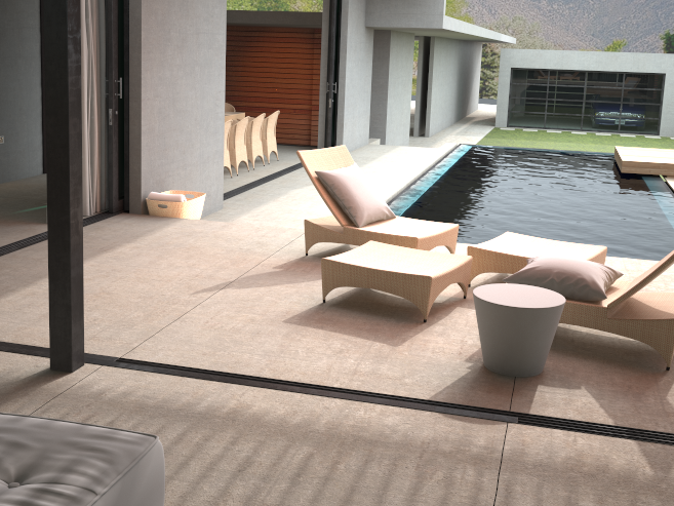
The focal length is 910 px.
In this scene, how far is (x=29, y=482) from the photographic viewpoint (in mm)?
2549

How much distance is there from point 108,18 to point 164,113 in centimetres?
115

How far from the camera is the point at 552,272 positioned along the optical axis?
525cm

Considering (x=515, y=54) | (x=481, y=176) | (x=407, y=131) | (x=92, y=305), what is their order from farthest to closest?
(x=515, y=54) > (x=407, y=131) > (x=481, y=176) > (x=92, y=305)

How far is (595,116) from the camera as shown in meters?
31.8

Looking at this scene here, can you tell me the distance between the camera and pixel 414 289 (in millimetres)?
5580

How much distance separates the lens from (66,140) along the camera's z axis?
419 cm

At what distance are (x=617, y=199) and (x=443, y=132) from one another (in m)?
16.7

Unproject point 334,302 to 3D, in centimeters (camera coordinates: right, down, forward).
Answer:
(-1, 32, 595)

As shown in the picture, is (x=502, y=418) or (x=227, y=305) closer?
(x=502, y=418)

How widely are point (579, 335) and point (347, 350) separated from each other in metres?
1.46

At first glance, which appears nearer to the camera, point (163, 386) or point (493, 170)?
point (163, 386)

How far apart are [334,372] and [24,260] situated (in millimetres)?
3113

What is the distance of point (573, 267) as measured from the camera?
17.3 ft

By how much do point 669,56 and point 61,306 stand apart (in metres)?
30.0

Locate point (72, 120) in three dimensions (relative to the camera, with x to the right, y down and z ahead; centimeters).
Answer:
(-125, -62, 420)

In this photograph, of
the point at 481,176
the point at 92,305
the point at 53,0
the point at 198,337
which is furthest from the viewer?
the point at 481,176

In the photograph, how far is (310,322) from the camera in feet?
18.0

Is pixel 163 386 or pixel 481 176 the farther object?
pixel 481 176

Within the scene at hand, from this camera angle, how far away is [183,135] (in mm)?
9393

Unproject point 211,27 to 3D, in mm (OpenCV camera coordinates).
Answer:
(-1382, -2493, 9870)

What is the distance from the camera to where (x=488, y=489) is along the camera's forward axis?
11.4 ft

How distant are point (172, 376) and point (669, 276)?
424cm
